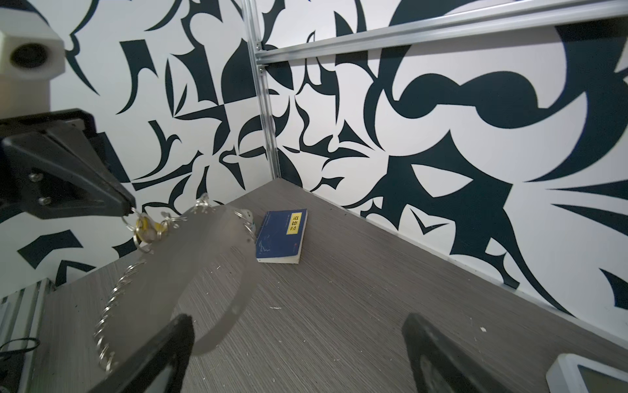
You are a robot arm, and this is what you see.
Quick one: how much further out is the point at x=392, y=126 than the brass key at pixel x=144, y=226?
around 0.318m
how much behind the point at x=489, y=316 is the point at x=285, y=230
around 0.219m
